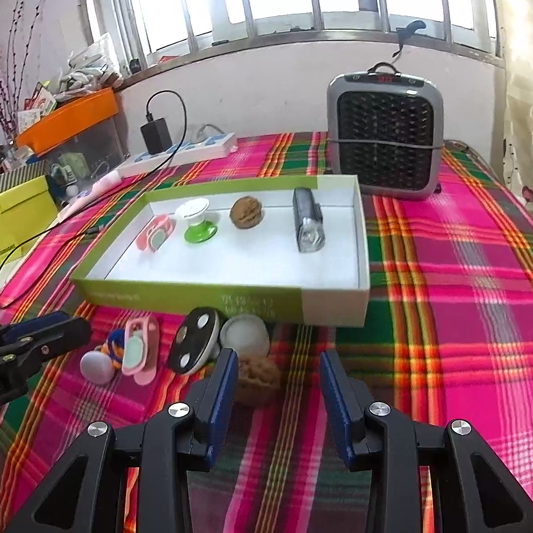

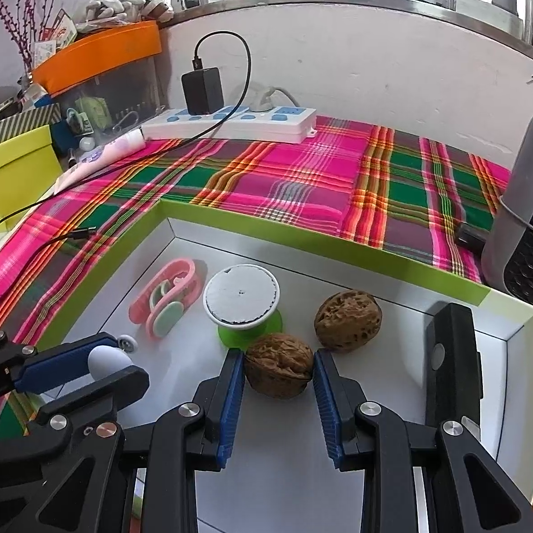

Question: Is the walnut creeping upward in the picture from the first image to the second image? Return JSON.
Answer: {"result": "no"}

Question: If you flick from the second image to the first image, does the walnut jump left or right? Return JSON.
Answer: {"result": "left"}

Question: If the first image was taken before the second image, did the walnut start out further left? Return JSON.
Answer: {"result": "yes"}

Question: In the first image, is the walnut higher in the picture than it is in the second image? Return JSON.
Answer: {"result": "yes"}

